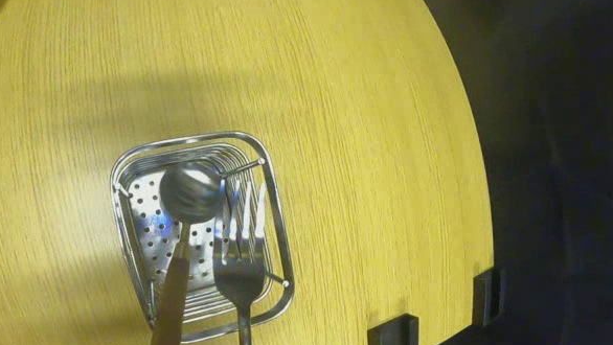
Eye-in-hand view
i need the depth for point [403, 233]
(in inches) Its depth is about 13.1 in.
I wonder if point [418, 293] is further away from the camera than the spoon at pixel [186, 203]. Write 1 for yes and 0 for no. 1
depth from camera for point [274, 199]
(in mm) Depth: 268 mm.
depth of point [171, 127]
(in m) About 0.251 m from the camera.
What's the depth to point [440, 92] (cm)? I'd estimate 40.5 cm.
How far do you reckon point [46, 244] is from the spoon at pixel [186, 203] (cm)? approx 11.2 cm
